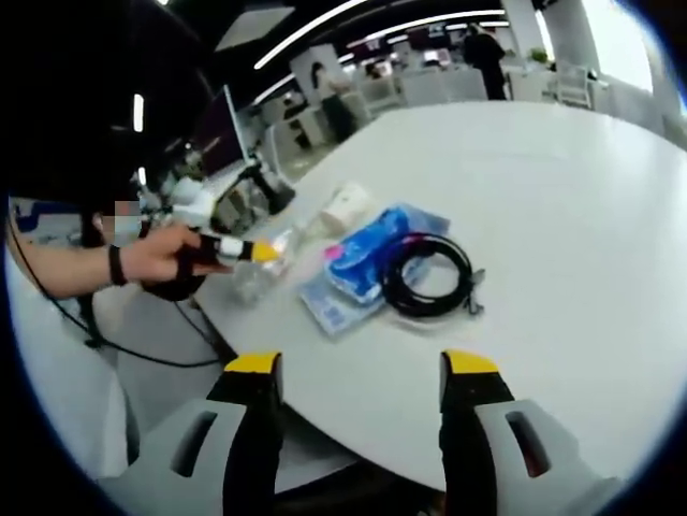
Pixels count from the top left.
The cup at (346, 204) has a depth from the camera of 36.6 centimetres.
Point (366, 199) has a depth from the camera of 38.2 centimetres.
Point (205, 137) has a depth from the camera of 58.5 centimetres.
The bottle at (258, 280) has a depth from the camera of 39.9 centimetres.
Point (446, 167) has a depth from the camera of 42.4 centimetres.
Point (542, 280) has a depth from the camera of 18.9 centimetres.
